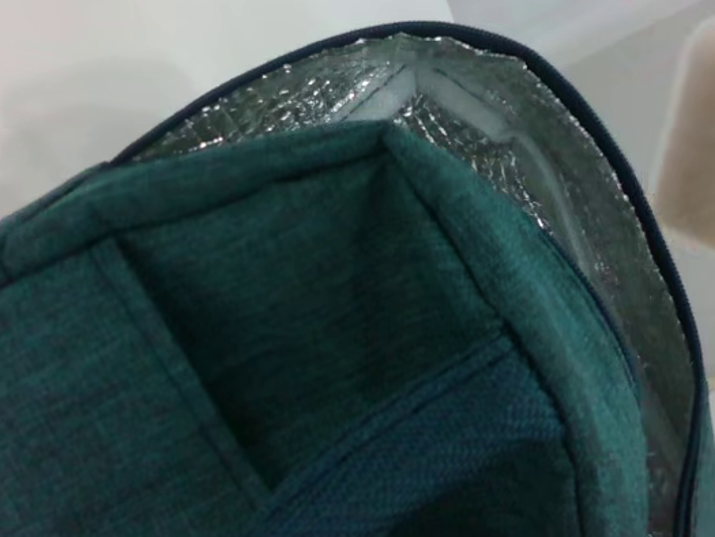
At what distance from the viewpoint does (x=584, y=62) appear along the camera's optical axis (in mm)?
1504

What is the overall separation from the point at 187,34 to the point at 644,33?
118.4cm

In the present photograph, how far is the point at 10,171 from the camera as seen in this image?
325 millimetres

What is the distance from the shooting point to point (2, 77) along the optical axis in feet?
1.11

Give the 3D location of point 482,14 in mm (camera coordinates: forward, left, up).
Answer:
(1048, -155, 316)

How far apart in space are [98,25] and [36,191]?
110mm

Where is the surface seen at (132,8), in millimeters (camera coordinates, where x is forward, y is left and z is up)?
(429, 115, 133)

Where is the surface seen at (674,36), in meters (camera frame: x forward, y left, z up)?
(1.440, -0.538, 0.394)

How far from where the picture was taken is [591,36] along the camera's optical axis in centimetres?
135.9

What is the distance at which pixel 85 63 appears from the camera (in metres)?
0.38

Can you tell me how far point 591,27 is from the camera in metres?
1.31

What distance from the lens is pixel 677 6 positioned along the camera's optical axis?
4.516 feet

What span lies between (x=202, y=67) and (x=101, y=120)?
9.9cm

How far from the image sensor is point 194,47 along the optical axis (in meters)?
0.46

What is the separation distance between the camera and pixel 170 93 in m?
0.43
